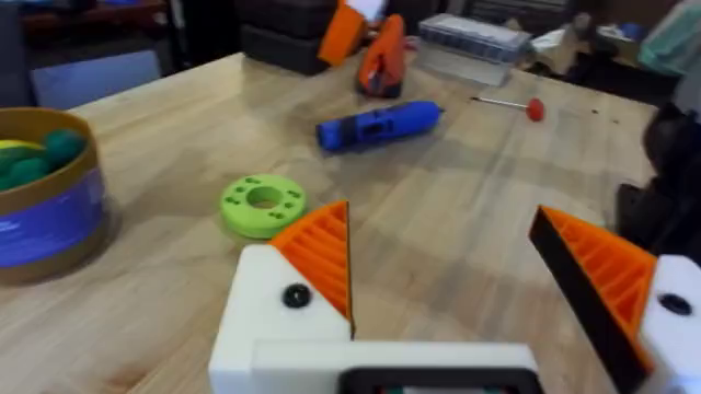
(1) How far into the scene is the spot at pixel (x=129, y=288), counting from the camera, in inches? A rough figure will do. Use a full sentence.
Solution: The camera is separated from the spot at pixel (x=129, y=288) by 13 inches.
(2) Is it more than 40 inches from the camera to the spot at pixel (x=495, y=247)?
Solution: No.
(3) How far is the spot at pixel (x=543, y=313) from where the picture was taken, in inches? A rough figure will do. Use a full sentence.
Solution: The spot at pixel (x=543, y=313) appears at a camera distance of 14 inches.
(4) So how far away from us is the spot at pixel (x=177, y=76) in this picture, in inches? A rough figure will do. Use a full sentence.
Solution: From the lens, the spot at pixel (x=177, y=76) is about 27 inches away.
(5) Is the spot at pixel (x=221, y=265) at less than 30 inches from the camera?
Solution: Yes.
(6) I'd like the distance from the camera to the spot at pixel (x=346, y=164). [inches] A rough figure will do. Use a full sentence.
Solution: As far as I can tell, the spot at pixel (x=346, y=164) is 20 inches from the camera.
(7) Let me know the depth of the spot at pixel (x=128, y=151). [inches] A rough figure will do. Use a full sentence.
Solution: Measured from the camera, the spot at pixel (x=128, y=151) is 19 inches away.
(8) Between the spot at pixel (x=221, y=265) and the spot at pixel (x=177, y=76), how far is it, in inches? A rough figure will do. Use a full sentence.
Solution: The real-world distance between the spot at pixel (x=177, y=76) and the spot at pixel (x=221, y=265) is approximately 18 inches.
